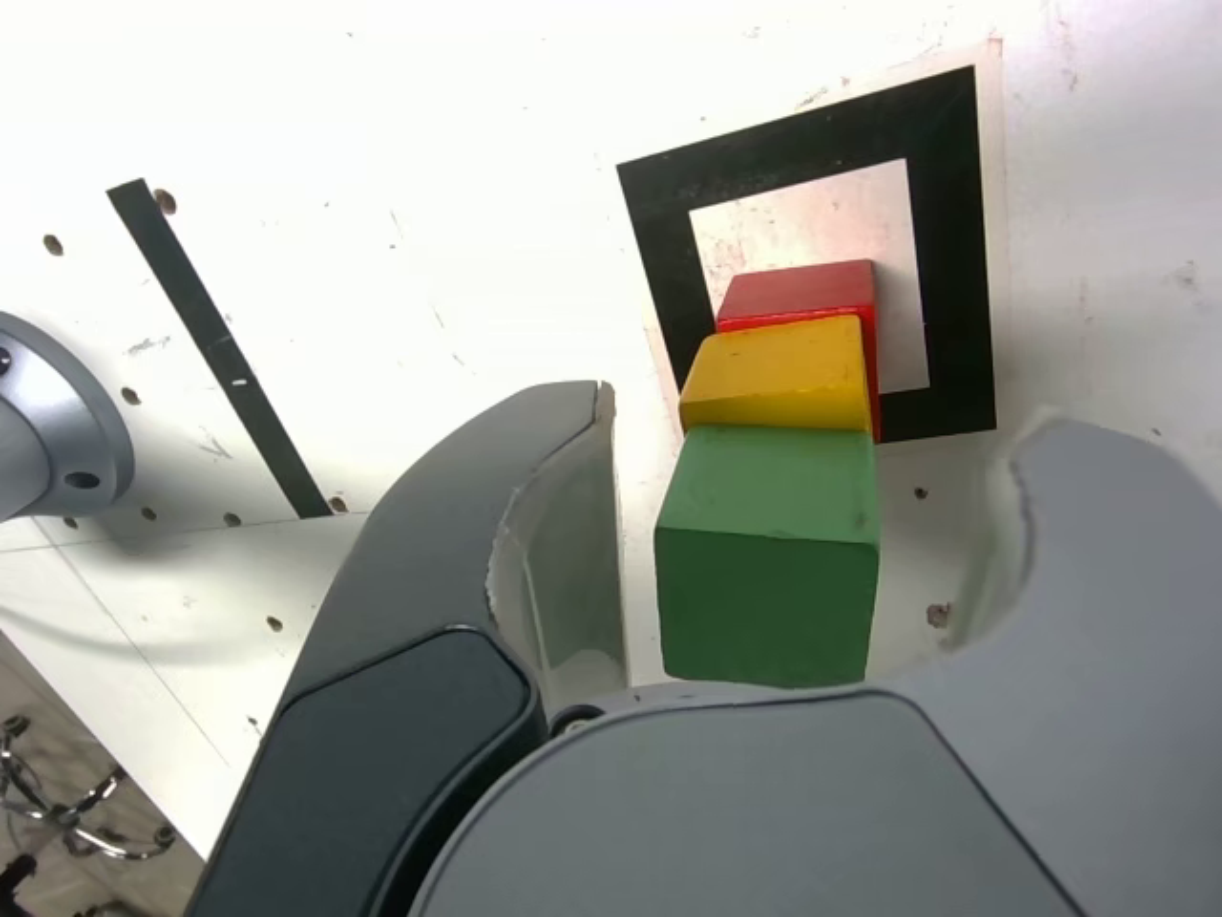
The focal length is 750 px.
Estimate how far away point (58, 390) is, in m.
0.317
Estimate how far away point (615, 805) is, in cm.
5.5
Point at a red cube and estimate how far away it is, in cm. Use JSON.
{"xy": [795, 295], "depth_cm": 20.2}
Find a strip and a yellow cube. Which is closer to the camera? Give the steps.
Strip: pixel (134, 201), depth ≈ 27.2 cm
Yellow cube: pixel (795, 373), depth ≈ 16.7 cm
Comparison: 16.7 < 27.2
Answer: yellow cube
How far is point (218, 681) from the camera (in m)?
0.432
